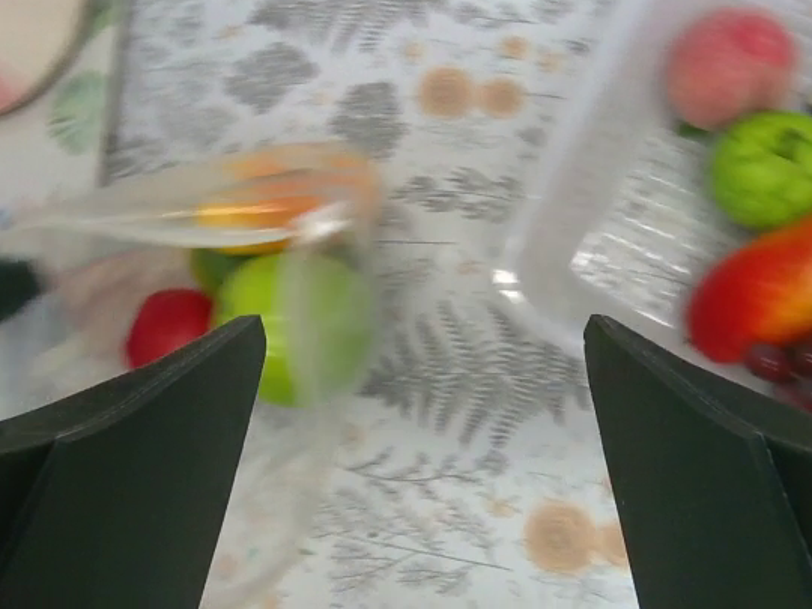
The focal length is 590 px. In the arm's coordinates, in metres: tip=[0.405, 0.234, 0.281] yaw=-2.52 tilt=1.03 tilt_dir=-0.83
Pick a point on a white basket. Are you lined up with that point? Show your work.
White basket: pixel (618, 226)
Spot straight below the gripper: (502, 337)
Offset right in the image ≈ 0.079 m
Offset up in the image ≈ 0.073 m
Image right, in the arm's axes = (cos(yaw), sin(yaw)) = (cos(-2.52), sin(-2.52)) = (-0.813, -0.582)
Image up, in the arm's axes = (-sin(yaw), cos(yaw)) = (0.582, -0.813)
Move = offset right × image right + offset up × image up = 0.079 × (-0.813, -0.582) + 0.073 × (0.582, -0.813) = (-0.022, -0.105) m
New position = tip + move = (0.405, 0.234) + (-0.022, -0.105) = (0.383, 0.129) m
Distance to move = √((-0.022)² + (-0.105)²) = 0.107 m
Lined up (within 0.02 m)? 0.107 ≥ 0.02, so no
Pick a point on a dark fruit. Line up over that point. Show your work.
Dark fruit: pixel (766, 360)
Spot straight below the gripper: (502, 337)
Offset right in the image ≈ 0.146 m
Offset up in the image ≈ -0.013 m
Image right, in the arm's axes = (cos(yaw), sin(yaw)) = (cos(-2.52), sin(-2.52)) = (-0.813, -0.582)
Image up, in the arm's axes = (-sin(yaw), cos(yaw)) = (0.582, -0.813)
Move = offset right × image right + offset up × image up = 0.146 × (-0.813, -0.582) + (-0.013) × (0.582, -0.813) = (-0.126, -0.074) m
New position = tip + move = (0.405, 0.234) + (-0.126, -0.074) = (0.279, 0.160) m
Distance to move = √((-0.126)² + (-0.074)²) = 0.146 m
Lined up before the move (within 0.02 m)? 0.146 ≥ 0.02, so no
